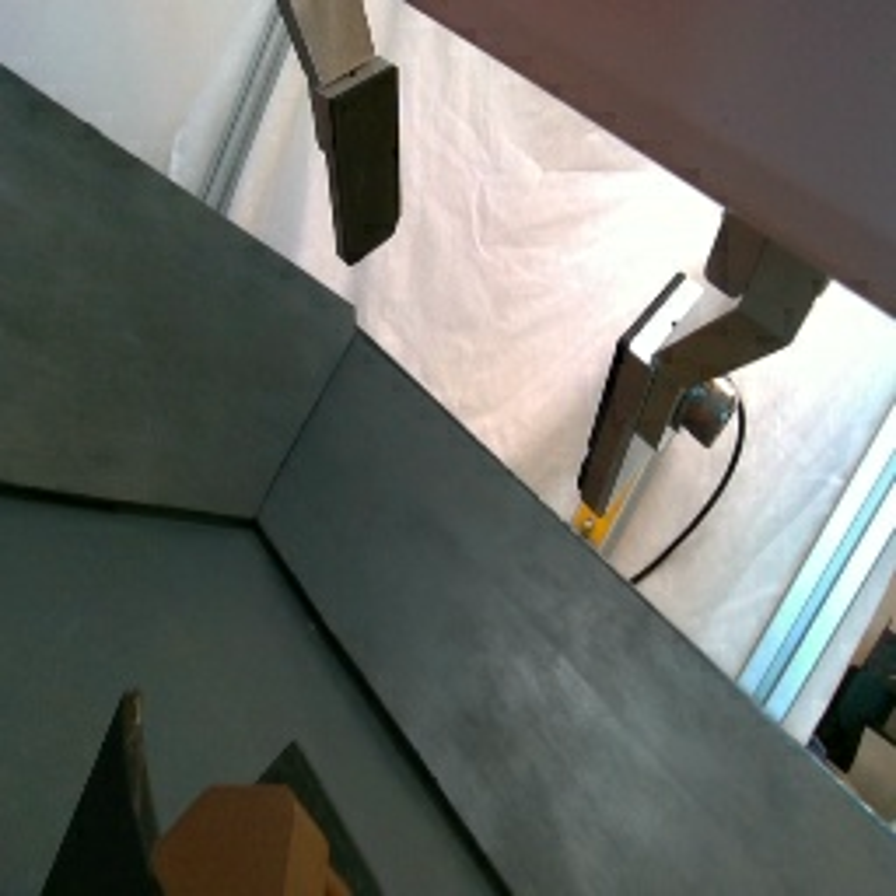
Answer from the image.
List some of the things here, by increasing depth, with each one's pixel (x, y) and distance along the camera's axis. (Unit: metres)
black plastic part: [614, 421], 0.120 m
black plastic part: [358, 113], 0.127 m
brown wooden block: [253, 838], 0.154 m
black plastic part: [106, 848], 0.177 m

